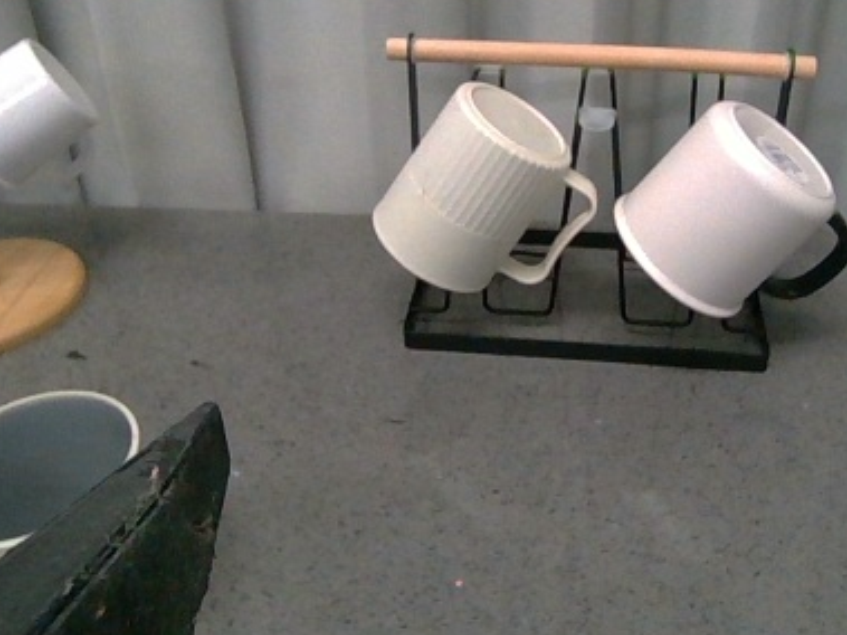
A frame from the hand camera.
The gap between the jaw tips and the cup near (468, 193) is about 38.4 centimetres.
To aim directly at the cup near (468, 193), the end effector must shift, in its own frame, down.
